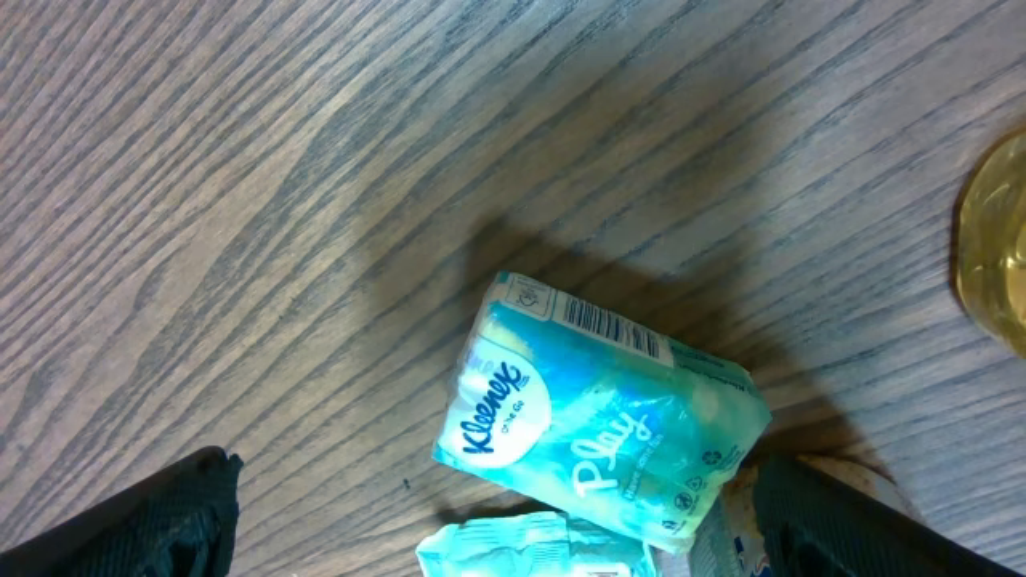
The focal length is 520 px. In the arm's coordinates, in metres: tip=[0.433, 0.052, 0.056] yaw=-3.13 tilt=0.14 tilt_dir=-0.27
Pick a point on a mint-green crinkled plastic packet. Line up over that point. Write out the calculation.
Mint-green crinkled plastic packet: pixel (603, 419)
Where the gripper would land: (527, 376)
Error right in the picture ≈ 0.019 m
Error up in the picture ≈ -0.010 m
Picture right, in the arm's axes = (cos(yaw), sin(yaw)) = (cos(-3.13), sin(-3.13)) = (-1.000, -0.012)
Picture up, in the arm's axes = (-sin(yaw), cos(yaw)) = (0.012, -1.000)
Move = error right × picture right + error up × picture up = 0.019 × (-1.000, -0.012) + (-0.010) × (0.012, -1.000) = (-0.019, 0.010) m
Goal = tip + move = (0.433, 0.052) + (-0.019, 0.010) = (0.414, 0.062) m
Distance to move = √((-0.019)² + 0.010²) = 0.021 m
Lined up already (within 0.02 m)? 0.021 ≥ 0.02, so no
